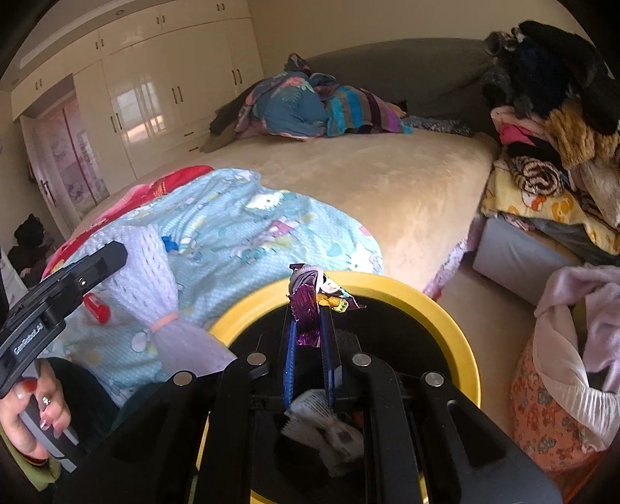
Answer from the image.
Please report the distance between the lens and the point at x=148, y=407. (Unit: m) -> 0.046 metres.
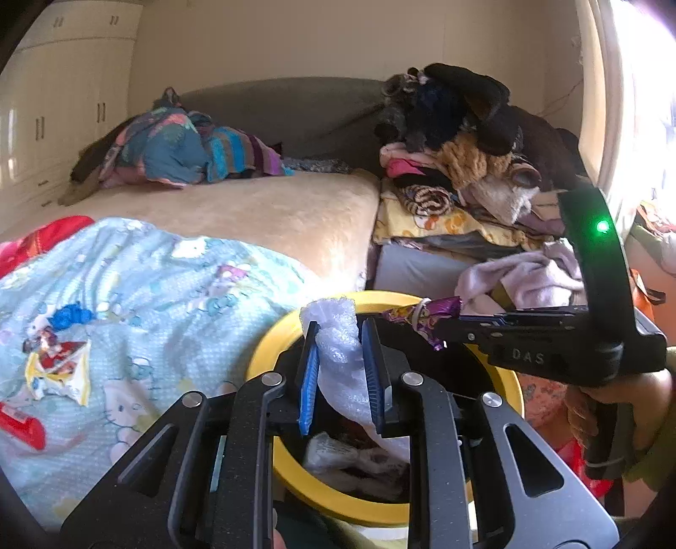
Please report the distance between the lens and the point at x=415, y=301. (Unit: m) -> 0.323 metres.
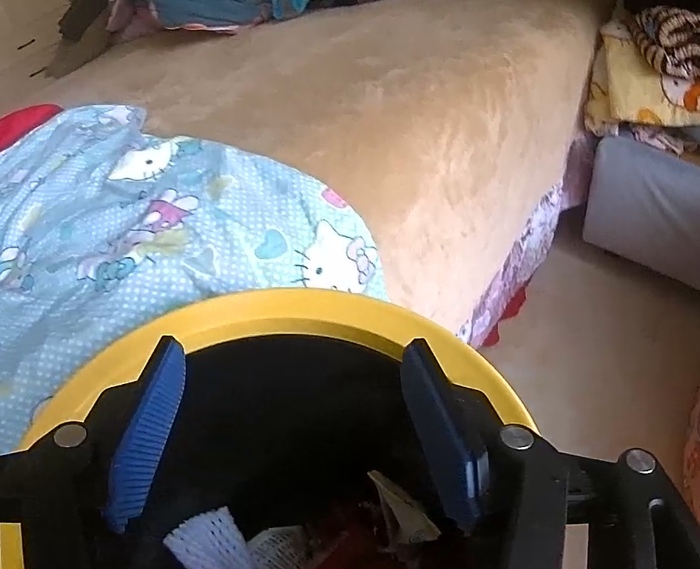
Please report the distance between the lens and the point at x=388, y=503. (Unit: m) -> 0.317 metres.
